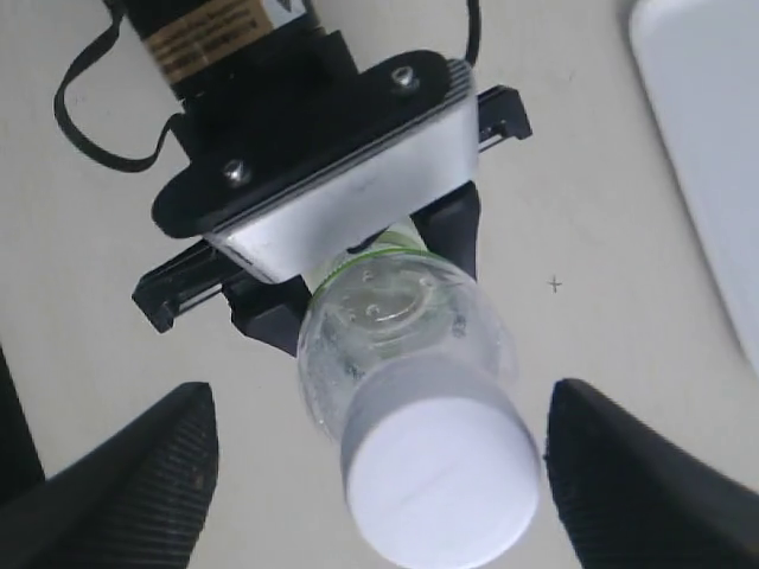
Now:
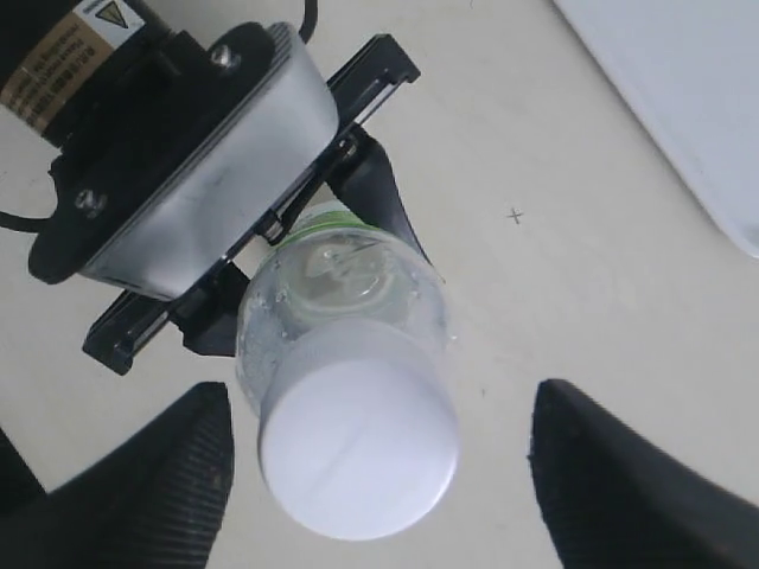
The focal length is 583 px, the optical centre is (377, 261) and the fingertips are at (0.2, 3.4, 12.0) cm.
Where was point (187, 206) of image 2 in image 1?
[324, 202]
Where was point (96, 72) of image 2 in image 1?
[249, 45]
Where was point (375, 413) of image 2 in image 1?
[465, 449]
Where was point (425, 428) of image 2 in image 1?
[511, 473]
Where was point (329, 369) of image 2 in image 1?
[425, 403]
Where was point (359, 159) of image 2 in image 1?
[457, 197]
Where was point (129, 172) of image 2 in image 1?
[281, 155]
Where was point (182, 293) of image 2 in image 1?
[283, 280]
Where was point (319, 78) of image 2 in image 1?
[478, 123]
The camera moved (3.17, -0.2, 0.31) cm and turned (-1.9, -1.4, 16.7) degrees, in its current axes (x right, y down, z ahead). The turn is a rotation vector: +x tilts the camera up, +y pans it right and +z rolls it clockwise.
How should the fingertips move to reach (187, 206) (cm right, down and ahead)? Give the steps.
Match in image 1: (324, 202)
Lens distortion: small
Corrected for the turn = (324, 202) rotated by (1.9, 1.4, -16.7) degrees = (320, 199)
Disparity in x = 320 - 187 = 133 px
Pixels from centre = 320 - 377 = -57 px
Depth = (focal length × move right - pixels from centre × move ahead) / disparity = (583 × 3.17 - (-57) × 0.31) / 133 = (1848.11 - (-17.67)) / 133 = 1865.78 / 133 = 14.0 cm
Right of the camera = (x - centre x) × depth / focal length = (187 - 377) × 14.0 / 583 = -4.6 cm
Down from the camera = (y - centre y) × depth / focal length = (206 - 261) × 14.0 / 583 = -1.3 cm
Offset = (right, down, depth) - fingertips = (-4.6, -1.3, 14.0) - (0.2, 3.4, 12.0) = (-4.8, -4.7, 2.0) cm
Between the fingers? no
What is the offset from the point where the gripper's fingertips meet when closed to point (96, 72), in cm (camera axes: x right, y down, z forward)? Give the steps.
Match in image 1: (249, 45)
Lens distortion: small
Corrected for the turn = (249, 45) rotated by (1.9, 1.4, -16.7) degrees = (203, 69)
Disparity in x = 203 - 96 = 107 px
Pixels from centre = 203 - 377 = -174 px
Depth = (focal length × move right - pixels from centre × move ahead) / disparity = (583 × 3.17 - (-174) × 0.31) / 107 = (1848.11 - (-53.94)) / 107 = 1902.05 / 107 = 17.8 cm
Right of the camera = (x - centre x) × depth / focal length = (96 - 377) × 17.8 / 583 = -8.6 cm
Down from the camera = (y - centre y) × depth / focal length = (72 - 261) × 17.8 / 583 = -5.8 cm
Offset = (right, down, depth) - fingertips = (-8.6, -5.8, 17.8) - (0.2, 3.4, 12.0) = (-8.8, -9.2, 5.8) cm
Between the fingers? no
